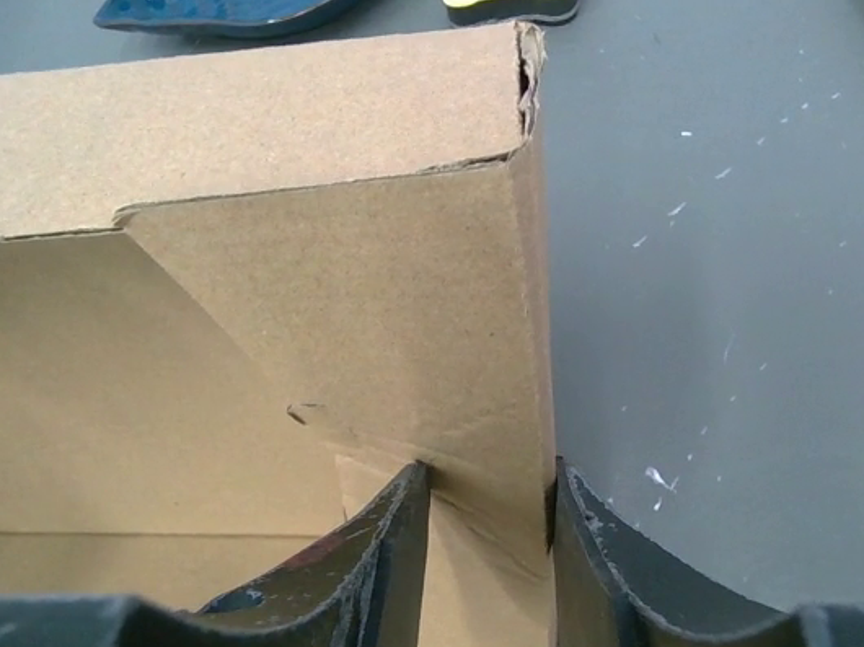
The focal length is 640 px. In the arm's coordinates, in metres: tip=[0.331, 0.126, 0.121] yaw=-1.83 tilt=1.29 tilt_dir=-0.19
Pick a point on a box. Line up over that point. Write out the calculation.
Box: pixel (268, 279)
Spot straight below the gripper: (492, 476)
Offset right in the image: about -0.027 m
Offset up in the image: about 0.022 m
Image right, in the arm's axes = (cos(yaw), sin(yaw)) = (cos(-1.83), sin(-1.83)) = (-0.256, -0.967)
Image up, in the arm's axes = (-sin(yaw), cos(yaw)) = (0.967, -0.256)
Move = offset right * image right + offset up * image up = -0.027 * (-0.256, -0.967) + 0.022 * (0.967, -0.256) = (0.028, 0.020) m
Target = tip + move = (0.331, 0.126) + (0.028, 0.020) = (0.359, 0.146) m
Length of the move = sqrt(0.028^2 + 0.020^2) = 0.034 m
Lined up before moving (within 0.02 m)? 0.034 >= 0.02, so no
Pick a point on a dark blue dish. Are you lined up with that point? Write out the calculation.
Dark blue dish: pixel (242, 17)
Spot straight below the gripper: (492, 476)
Offset right in the image: about -0.176 m
Offset up in the image: about 0.314 m
Image right, in the arm's axes = (cos(yaw), sin(yaw)) = (cos(-1.83), sin(-1.83)) = (-0.256, -0.967)
Image up, in the arm's axes = (-sin(yaw), cos(yaw)) = (0.967, -0.256)
Move = offset right * image right + offset up * image up = -0.176 * (-0.256, -0.967) + 0.314 * (0.967, -0.256) = (0.349, 0.090) m
Target = tip + move = (0.331, 0.126) + (0.349, 0.090) = (0.680, 0.216) m
Length of the move = sqrt(0.349^2 + 0.090^2) = 0.360 m
Lined up (within 0.02 m)? 0.360 >= 0.02, so no
